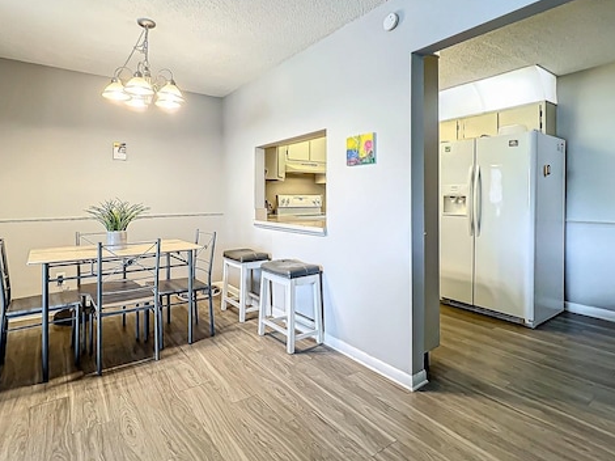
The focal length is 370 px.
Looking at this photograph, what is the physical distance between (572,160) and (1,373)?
17.2 feet

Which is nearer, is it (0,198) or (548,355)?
(548,355)

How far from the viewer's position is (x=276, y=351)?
114 inches

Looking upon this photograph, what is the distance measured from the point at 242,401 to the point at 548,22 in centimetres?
330

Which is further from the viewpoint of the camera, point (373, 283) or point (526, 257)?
point (526, 257)

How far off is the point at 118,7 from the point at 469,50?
2746 mm

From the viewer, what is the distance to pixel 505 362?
2.71 m

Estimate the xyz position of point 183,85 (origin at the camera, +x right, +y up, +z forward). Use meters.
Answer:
(-1.42, 1.67, 4.05)

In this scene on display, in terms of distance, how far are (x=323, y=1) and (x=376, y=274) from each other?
187 cm

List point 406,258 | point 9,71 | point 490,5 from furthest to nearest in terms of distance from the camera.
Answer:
point 9,71 > point 406,258 > point 490,5

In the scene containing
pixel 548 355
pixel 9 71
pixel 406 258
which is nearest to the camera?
pixel 406 258

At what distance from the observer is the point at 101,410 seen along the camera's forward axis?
82.7 inches

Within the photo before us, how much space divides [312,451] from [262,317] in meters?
1.44

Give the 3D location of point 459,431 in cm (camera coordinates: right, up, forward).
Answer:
(76, -99, 193)

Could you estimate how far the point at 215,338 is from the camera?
10.3ft

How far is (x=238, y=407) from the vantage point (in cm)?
213

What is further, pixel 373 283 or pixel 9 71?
pixel 9 71

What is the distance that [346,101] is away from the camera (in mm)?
2703

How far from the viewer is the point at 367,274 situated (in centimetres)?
262

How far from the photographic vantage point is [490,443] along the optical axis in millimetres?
1840

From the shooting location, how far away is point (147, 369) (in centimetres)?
260

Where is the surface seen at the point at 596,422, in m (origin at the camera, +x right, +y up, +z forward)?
(1.50, -0.98, 2.01)

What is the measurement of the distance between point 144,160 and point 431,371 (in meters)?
3.55
